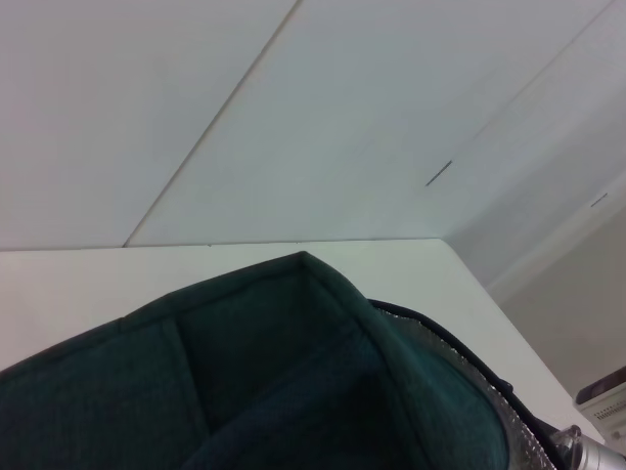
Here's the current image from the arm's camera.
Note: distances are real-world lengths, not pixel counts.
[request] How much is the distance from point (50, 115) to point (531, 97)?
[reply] Roughly 0.53 m
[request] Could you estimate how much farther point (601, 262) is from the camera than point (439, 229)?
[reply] Roughly 0.66 m
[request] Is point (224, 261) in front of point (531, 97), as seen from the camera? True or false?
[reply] True
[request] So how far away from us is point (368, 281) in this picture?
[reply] Roughly 0.75 m
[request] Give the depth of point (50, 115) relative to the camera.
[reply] Roughly 0.36 m
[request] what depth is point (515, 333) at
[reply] Roughly 0.93 m
